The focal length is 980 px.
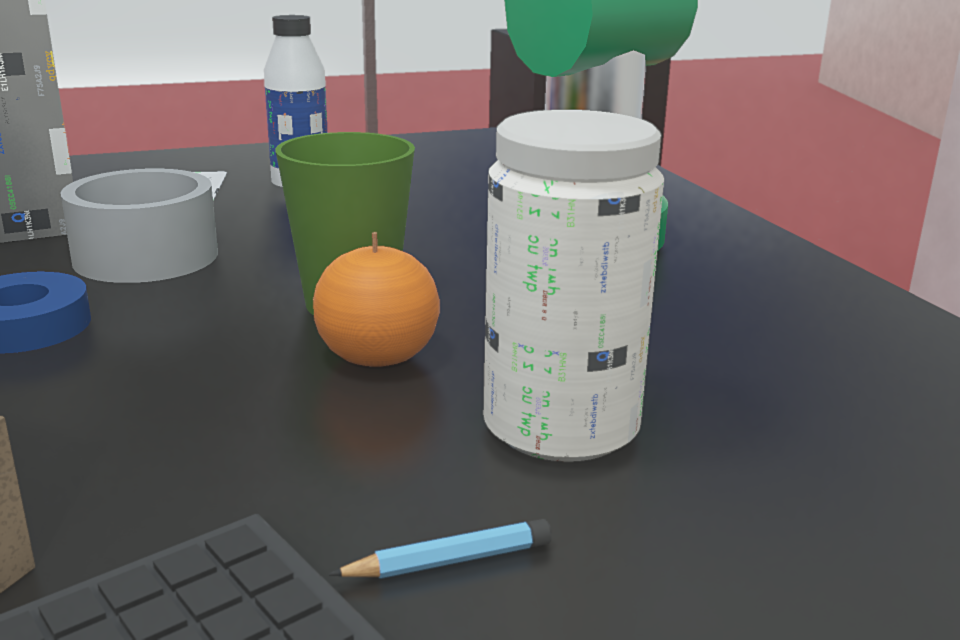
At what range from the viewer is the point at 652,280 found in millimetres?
416

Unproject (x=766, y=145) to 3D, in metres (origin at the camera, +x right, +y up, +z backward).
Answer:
(1.159, 0.706, -3.975)

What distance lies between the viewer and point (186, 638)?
0.997 ft

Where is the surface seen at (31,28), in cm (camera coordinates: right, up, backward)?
(-29.0, 18.9, -63.6)

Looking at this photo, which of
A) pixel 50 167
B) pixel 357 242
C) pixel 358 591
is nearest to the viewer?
pixel 358 591

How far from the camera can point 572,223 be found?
1.254ft

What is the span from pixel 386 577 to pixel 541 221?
0.483ft

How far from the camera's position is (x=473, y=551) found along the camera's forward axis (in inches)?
14.34

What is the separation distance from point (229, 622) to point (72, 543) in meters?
0.099

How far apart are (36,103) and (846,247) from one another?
2.588 m

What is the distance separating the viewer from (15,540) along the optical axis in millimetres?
348

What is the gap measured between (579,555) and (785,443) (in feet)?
0.435

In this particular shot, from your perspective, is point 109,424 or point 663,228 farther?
point 663,228

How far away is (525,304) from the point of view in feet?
1.322

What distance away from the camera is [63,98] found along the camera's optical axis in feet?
15.029

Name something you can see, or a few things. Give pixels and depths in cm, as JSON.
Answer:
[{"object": "pencil", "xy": [450, 550], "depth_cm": 36.2}, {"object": "jar", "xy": [570, 280], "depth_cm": 39.2}]

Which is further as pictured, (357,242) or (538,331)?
(357,242)

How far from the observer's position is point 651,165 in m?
0.391
